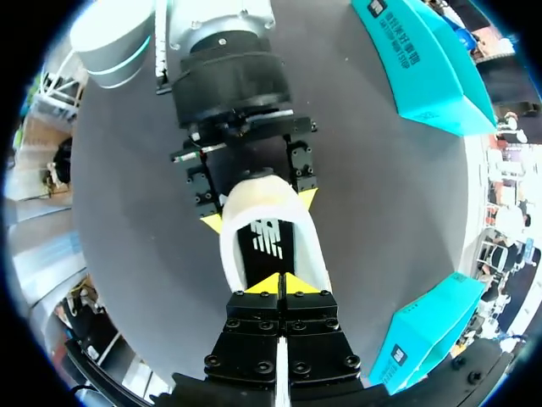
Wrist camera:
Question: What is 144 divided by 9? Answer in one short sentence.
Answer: 144 divided by 9 is 16.

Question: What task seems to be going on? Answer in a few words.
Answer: Handling a white shoe-like item with two grippers

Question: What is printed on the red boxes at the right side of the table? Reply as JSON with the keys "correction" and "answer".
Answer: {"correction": "The boxes are turquoise, not red.", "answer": "Dark printed text and a small square logo"}

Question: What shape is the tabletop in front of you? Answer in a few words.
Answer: Rounded, as seen here

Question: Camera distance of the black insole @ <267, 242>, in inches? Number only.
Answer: 7.3

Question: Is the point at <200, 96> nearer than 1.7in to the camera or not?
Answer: No.

